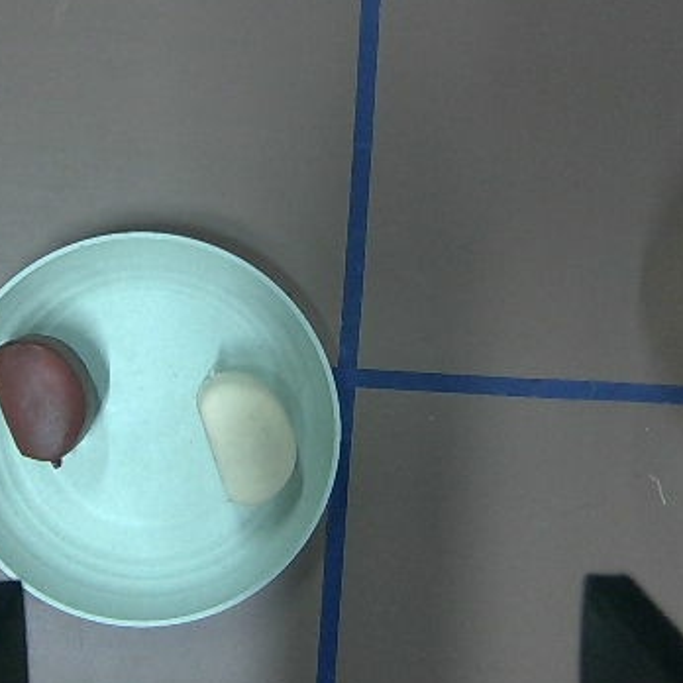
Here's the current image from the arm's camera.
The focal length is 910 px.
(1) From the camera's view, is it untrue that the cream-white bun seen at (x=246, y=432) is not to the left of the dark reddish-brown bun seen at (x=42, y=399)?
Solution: no
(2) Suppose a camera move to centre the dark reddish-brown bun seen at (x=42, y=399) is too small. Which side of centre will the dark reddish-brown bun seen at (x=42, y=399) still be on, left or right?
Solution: left
